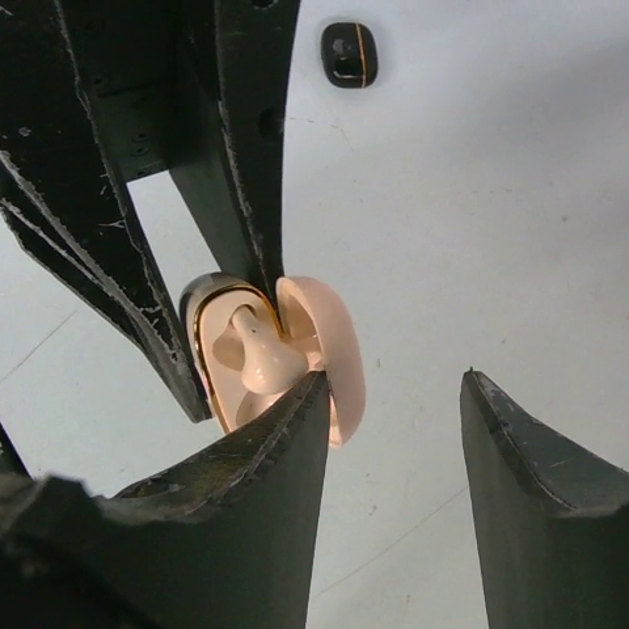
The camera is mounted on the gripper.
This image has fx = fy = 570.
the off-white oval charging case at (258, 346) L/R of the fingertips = left
